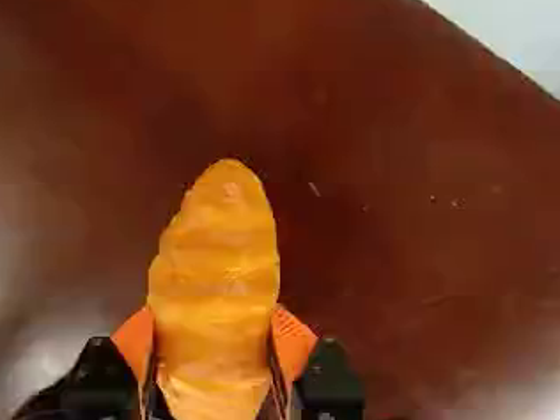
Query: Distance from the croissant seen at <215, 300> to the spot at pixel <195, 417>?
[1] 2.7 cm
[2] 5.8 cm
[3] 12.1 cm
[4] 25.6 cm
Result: [2] 5.8 cm
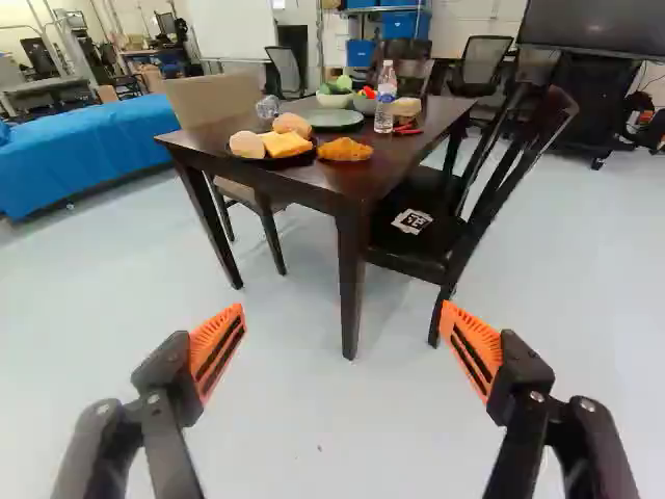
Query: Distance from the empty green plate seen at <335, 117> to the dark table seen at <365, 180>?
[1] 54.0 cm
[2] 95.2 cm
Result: [1] 54.0 cm
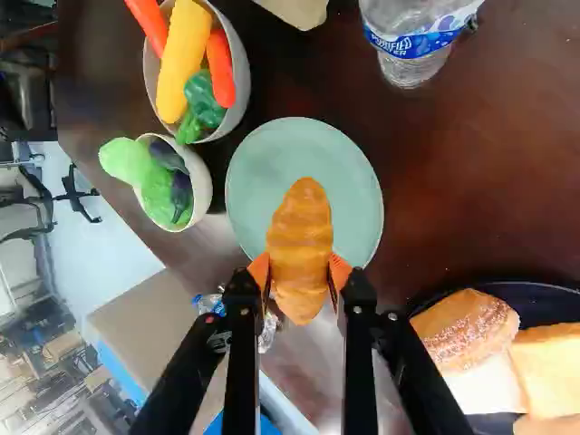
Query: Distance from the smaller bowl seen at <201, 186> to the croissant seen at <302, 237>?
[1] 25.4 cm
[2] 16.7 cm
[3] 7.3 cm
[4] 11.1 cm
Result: [1] 25.4 cm
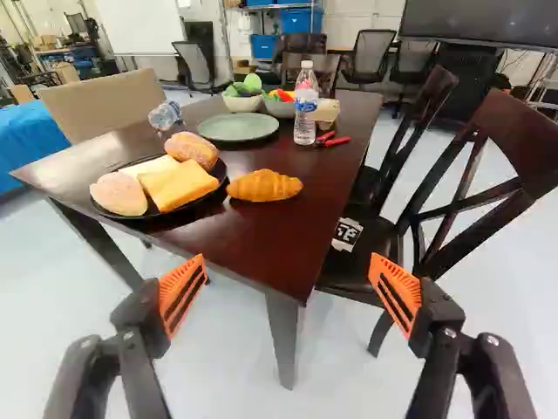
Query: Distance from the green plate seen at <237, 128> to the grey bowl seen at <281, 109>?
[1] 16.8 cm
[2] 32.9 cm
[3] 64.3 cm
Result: [1] 16.8 cm
